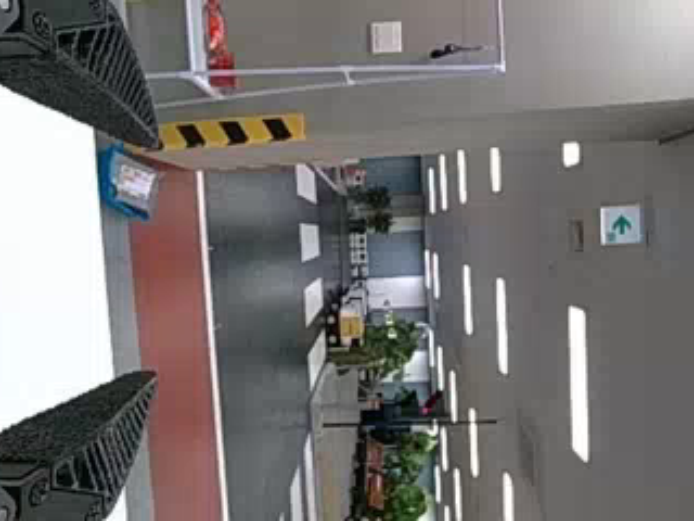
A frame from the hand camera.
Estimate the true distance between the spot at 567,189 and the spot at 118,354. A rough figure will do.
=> roughly 3.6 m
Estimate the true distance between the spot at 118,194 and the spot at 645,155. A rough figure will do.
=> roughly 2.9 m
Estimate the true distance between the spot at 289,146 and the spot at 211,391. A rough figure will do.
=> roughly 1.7 m
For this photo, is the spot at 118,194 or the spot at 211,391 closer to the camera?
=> The spot at 118,194 is in front.
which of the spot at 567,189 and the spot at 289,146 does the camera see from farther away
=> That's the spot at 567,189.
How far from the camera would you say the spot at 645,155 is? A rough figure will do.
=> Somewhere near 2.8 m.
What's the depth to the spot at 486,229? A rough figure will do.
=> The camera is 7.0 m from the spot at 486,229.
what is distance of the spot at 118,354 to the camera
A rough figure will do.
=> Approximately 1.9 m.
